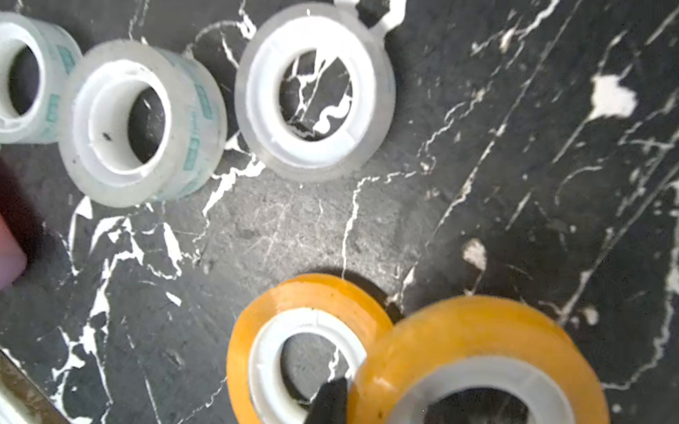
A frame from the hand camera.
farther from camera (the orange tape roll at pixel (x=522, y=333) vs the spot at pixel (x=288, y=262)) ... The spot at pixel (x=288, y=262).
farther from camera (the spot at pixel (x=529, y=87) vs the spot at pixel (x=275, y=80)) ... The spot at pixel (x=275, y=80).
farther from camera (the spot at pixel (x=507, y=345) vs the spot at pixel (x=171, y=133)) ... The spot at pixel (x=171, y=133).
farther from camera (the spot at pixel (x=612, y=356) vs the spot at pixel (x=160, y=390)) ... The spot at pixel (x=160, y=390).
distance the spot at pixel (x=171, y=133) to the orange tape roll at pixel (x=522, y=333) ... 10 cm.
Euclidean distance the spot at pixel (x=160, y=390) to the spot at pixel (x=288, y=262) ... 6 cm.
